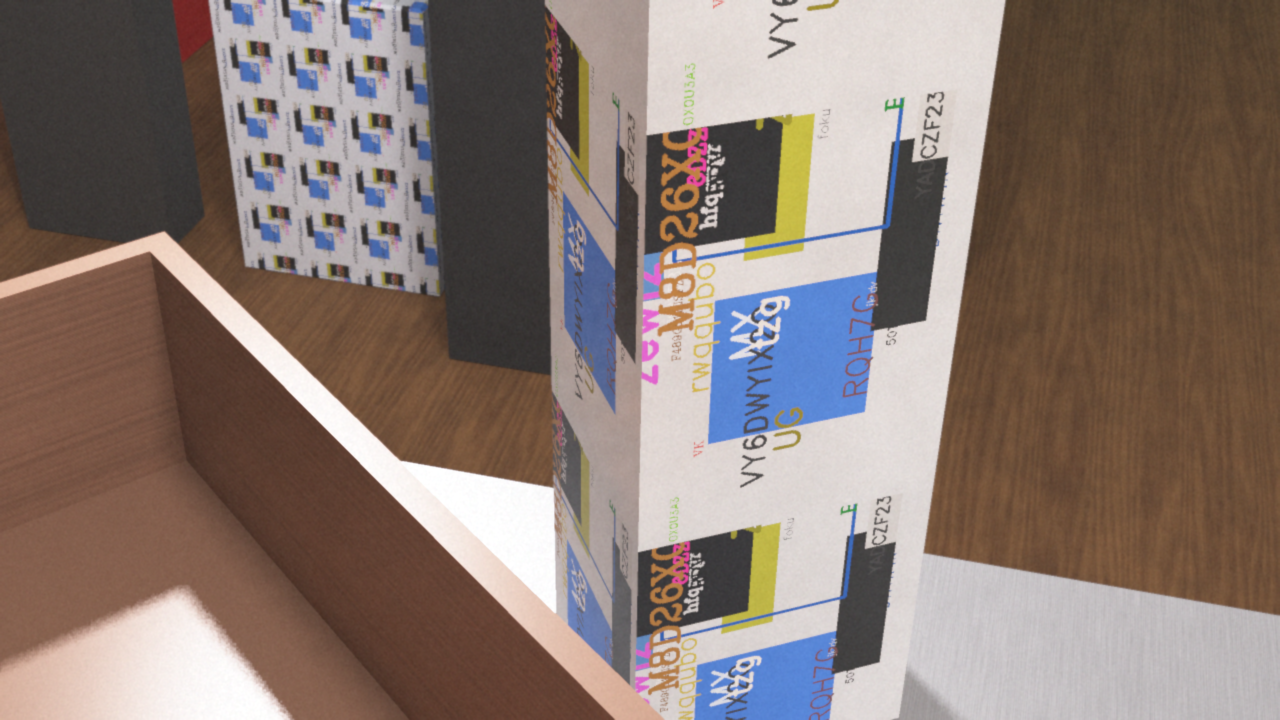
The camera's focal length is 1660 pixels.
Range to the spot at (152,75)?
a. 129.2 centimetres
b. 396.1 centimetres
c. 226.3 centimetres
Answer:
c
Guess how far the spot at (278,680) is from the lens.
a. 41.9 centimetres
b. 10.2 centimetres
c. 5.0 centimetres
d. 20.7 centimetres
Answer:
a
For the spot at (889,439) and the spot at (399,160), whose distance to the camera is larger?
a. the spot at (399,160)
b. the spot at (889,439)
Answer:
a
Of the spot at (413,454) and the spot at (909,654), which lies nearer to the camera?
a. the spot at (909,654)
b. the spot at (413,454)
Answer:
a
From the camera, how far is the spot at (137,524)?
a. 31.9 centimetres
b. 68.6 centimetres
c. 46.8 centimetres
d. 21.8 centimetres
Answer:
c
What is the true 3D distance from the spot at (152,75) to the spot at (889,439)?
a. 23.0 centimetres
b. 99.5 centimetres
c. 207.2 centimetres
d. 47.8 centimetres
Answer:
c
